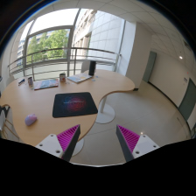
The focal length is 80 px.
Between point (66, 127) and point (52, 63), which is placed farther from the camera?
point (52, 63)

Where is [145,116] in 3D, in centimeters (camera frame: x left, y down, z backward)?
(-118.8, 47.6, -160.2)

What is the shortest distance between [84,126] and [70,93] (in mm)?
336

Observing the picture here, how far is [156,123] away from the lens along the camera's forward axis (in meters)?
1.414

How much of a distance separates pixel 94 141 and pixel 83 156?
294 millimetres

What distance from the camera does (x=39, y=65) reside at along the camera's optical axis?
4.878ft

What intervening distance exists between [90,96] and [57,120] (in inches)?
12.86

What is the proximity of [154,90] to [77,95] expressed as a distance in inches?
168.85

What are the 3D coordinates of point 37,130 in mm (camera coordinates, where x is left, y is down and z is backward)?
(328, 180, -285)

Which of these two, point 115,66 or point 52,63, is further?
point 115,66

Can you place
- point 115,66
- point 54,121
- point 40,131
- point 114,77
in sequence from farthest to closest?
point 115,66
point 114,77
point 54,121
point 40,131

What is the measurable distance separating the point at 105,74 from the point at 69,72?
130.8cm

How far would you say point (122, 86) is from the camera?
90.6 centimetres

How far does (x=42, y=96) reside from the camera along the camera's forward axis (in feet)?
1.691

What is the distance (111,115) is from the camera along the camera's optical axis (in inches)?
59.07

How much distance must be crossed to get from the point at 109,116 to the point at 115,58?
1.887 m

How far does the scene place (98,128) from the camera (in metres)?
1.223

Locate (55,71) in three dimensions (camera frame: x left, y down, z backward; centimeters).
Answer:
(119.9, -74.5, -182.4)

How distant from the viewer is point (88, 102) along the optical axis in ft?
1.827

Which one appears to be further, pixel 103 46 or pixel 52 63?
pixel 103 46

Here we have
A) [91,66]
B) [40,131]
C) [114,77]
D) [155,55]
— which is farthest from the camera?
[155,55]

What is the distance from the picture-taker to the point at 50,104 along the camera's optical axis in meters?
0.467

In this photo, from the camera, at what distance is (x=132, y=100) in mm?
2137
